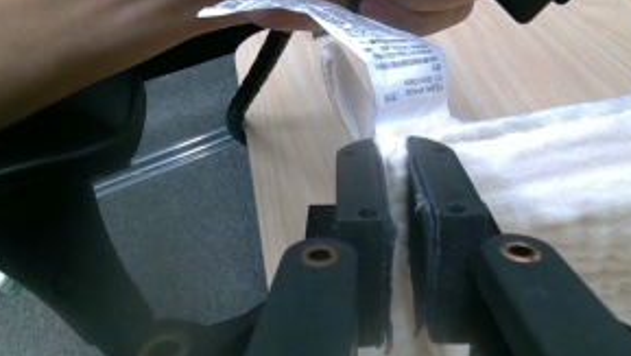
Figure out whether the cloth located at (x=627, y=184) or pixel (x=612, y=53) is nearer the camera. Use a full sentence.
Pixel (x=612, y=53) and the cloth located at (x=627, y=184) differ in depth, and the closer of them is the cloth located at (x=627, y=184).

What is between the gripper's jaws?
White fabric

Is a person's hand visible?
Yes, part of a person's hand is visible at the top.

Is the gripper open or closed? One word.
Closed

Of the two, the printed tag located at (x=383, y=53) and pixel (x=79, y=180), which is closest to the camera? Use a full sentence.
Out of the printed tag located at (x=383, y=53) and pixel (x=79, y=180), closest to the camera is the printed tag located at (x=383, y=53).

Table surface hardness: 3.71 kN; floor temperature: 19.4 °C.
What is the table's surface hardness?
The table's surface hardness is 3.71 kN.

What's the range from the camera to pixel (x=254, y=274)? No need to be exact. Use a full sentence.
The camera is separated from pixel (x=254, y=274) by 1042 millimeters.

